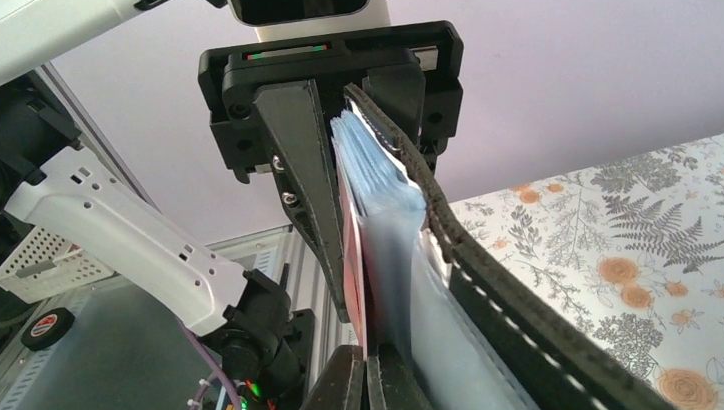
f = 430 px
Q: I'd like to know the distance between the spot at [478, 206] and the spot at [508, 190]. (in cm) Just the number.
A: 5.5
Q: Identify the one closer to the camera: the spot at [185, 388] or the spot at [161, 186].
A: spot at [185, 388]
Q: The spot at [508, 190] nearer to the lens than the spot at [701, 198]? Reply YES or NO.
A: NO
